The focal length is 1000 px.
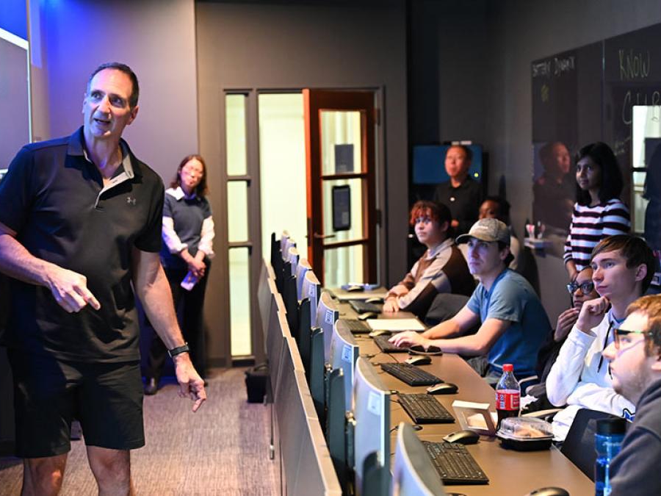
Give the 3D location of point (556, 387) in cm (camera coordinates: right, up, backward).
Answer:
(82, -50, -367)

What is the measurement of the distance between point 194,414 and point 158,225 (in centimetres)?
334

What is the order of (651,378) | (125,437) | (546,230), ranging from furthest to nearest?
(546,230) > (125,437) > (651,378)

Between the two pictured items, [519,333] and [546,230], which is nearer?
[519,333]

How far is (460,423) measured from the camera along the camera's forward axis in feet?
11.0

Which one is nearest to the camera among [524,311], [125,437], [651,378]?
[651,378]

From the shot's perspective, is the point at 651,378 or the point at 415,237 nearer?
the point at 651,378

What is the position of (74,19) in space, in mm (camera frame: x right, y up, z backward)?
(-1907, 1703, -7411)

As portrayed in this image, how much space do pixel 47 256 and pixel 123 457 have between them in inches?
28.0

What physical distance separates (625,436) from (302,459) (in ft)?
2.57

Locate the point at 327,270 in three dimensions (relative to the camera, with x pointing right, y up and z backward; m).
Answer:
(-0.02, -0.18, -8.05)

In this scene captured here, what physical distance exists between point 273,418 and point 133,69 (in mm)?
3530

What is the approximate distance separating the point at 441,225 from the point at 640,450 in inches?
165

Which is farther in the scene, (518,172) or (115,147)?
(518,172)

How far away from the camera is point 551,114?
24.2 feet

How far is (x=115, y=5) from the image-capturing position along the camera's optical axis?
24.4 feet

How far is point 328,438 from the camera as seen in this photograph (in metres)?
2.45

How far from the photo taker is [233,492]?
4.90 m

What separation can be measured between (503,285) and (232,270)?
372 cm

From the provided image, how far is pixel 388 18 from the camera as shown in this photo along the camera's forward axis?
8167 millimetres

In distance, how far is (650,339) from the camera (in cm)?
230

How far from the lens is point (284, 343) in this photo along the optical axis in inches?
142

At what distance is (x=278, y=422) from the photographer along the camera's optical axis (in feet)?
12.3
